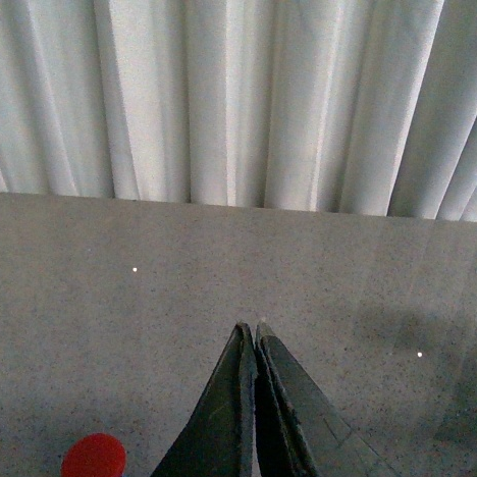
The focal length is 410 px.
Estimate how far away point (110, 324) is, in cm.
45.6
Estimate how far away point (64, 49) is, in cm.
58.0
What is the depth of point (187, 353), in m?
0.42
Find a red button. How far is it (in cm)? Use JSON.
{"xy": [95, 463], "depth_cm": 22.8}
